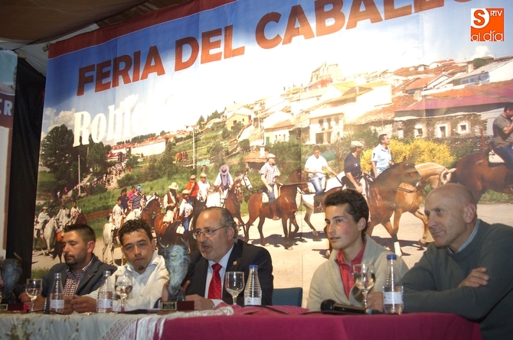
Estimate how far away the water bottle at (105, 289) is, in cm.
269.0
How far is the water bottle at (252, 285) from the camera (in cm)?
225.0
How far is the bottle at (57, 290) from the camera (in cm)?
279.0
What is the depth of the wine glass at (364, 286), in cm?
202.0
